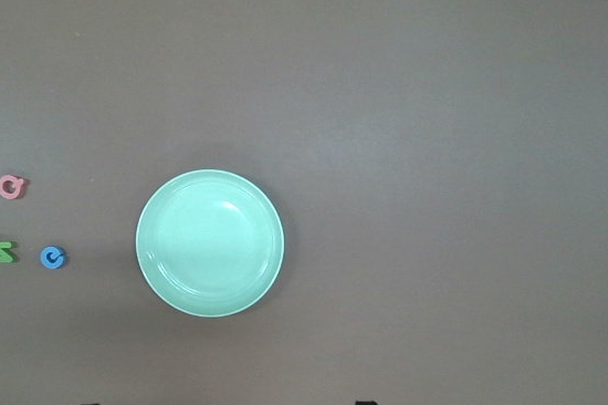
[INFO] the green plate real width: 199 millimetres
